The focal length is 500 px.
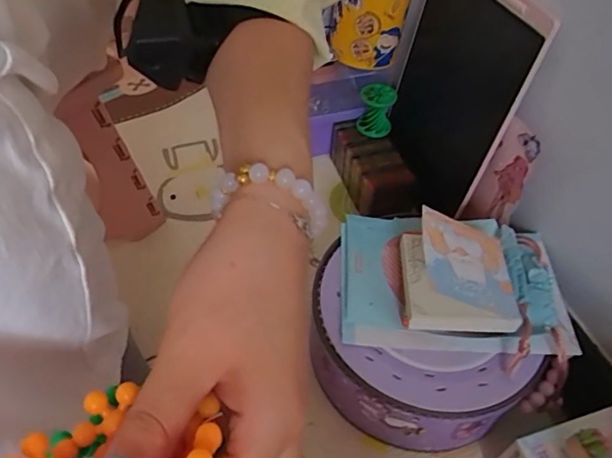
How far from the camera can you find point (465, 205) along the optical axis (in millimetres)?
548

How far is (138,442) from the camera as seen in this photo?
16.0 centimetres

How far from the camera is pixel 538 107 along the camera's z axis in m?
0.425

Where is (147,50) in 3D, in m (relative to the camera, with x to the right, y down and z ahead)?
(-0.080, -0.090, 0.252)

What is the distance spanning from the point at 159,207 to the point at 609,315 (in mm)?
501

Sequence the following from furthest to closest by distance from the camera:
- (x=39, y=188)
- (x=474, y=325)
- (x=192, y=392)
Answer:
(x=474, y=325) → (x=39, y=188) → (x=192, y=392)

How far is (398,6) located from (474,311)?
1.237 ft

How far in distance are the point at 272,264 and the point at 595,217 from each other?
0.301m

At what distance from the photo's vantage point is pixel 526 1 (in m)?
0.430

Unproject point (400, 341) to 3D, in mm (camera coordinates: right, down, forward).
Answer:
(77, 92, 409)

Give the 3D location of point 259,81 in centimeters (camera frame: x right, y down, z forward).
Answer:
(-2.3, -7.2, 24.4)

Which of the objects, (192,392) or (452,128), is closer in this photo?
(192,392)

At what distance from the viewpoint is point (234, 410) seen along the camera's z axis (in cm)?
17.6

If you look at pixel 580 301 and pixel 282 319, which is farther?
pixel 580 301

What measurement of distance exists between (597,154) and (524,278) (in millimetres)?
128

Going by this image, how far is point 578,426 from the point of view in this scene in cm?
37.4

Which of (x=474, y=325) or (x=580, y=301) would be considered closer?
(x=474, y=325)

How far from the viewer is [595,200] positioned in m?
0.368

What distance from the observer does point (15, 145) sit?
0.183 metres

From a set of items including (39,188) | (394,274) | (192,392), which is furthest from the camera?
(394,274)

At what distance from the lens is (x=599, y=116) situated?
325mm

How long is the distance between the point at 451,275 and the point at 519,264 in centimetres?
9.1

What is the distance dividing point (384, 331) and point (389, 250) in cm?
8.8
